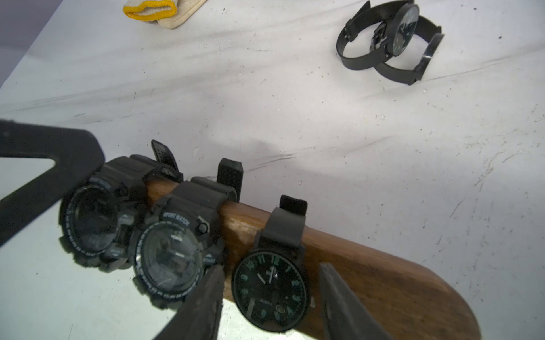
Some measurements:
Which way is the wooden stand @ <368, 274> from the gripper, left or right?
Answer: Going by the photo, right.
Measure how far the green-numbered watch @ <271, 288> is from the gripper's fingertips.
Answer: About 0.6 cm.
